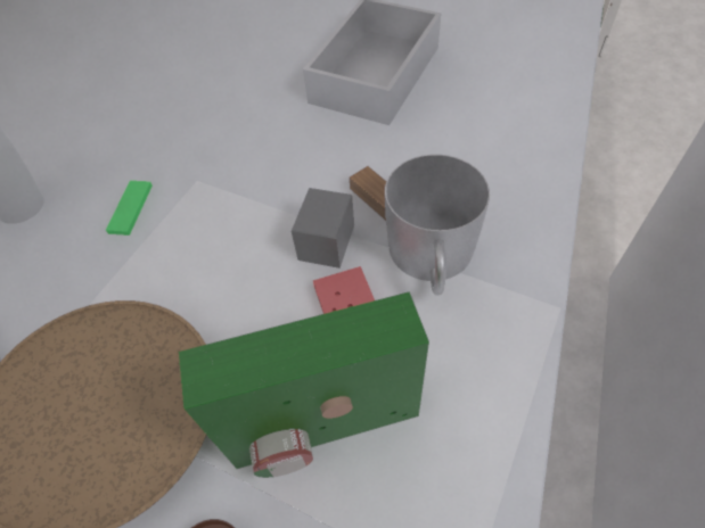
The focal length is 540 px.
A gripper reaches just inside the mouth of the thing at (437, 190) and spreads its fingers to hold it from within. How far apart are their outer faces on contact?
9.5 centimeters
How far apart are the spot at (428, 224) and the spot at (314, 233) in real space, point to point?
13.5 centimeters
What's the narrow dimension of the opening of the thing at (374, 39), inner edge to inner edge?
10.7 centimeters
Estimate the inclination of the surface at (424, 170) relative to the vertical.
1°
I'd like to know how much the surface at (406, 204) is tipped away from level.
86°
